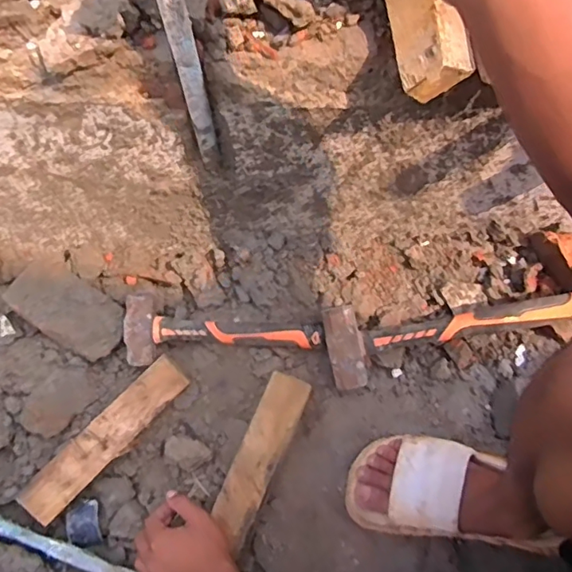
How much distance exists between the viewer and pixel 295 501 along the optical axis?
2.236 feet

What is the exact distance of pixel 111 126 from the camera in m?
0.548

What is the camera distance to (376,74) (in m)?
0.497

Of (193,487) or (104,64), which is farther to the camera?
(193,487)

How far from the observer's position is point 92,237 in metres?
0.772

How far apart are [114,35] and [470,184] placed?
0.431 meters

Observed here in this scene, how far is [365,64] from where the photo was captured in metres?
0.495

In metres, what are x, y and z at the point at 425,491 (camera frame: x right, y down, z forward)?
(0.162, 0.239, 0.605)

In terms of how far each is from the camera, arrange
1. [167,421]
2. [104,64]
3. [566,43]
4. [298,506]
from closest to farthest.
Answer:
[566,43] → [104,64] → [298,506] → [167,421]

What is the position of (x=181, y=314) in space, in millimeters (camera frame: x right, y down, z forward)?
(-158, 42, 787)

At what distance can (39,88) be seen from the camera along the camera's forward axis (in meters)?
0.508

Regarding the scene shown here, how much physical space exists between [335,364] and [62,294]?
0.399 metres

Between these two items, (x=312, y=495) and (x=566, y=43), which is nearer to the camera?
(x=566, y=43)

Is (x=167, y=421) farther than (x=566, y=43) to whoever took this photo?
Yes

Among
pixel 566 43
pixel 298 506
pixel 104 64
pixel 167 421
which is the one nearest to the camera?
pixel 566 43

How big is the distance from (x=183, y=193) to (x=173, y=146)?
3.61 inches

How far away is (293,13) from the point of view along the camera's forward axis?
46.5 centimetres

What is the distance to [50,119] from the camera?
0.541 meters

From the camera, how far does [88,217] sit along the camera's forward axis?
717mm

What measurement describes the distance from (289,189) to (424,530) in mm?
449

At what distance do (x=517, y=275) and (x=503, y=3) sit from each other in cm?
48.8

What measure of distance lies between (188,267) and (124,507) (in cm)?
33.4

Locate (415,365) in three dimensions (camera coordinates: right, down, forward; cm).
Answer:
(18.6, 11.3, 74.1)
